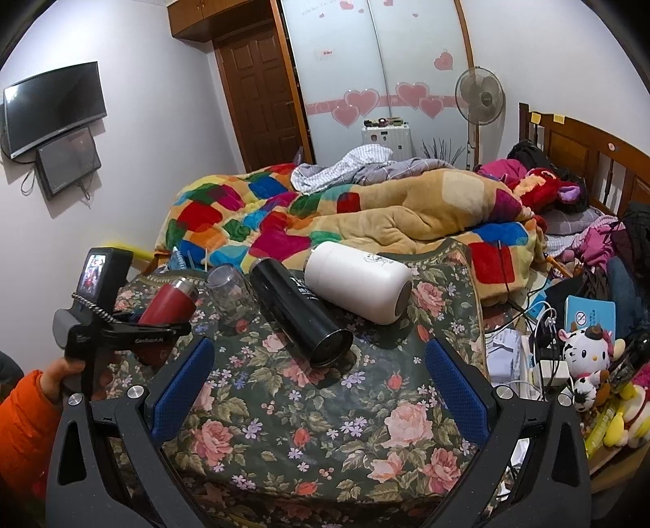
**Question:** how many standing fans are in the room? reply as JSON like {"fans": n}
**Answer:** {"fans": 1}

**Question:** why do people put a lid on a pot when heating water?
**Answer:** To keep heat in so it boils faster.

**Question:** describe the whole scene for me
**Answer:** It's a cluttered bedroom seen over a gripper with blue pads, with several cups and bottles lying on a flower-patterned cloth. Behind that is a bed heaped with a bright multicoloured blanket and clothes, and toys and cables are piled on the right. On the left, someone in an orange sleeve holds another gripper-like device near a red container.

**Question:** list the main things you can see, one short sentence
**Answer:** There's a table with a flowery cover and some bottles and cups, a bed with a blanket and clothes, a fan, a wardrobe, a wall-mounted screen and a pile of toys and cables.

**Question:** Could you estimate how far the colourful blanket at (325, 215) is from the camera (m)? Roughly is fine.
**Answer:** 0.82

**Question:** Given the black cup at (301, 310) and the floral tablecloth at (317, 414), return the one farther from the camera.
**Answer:** black cup

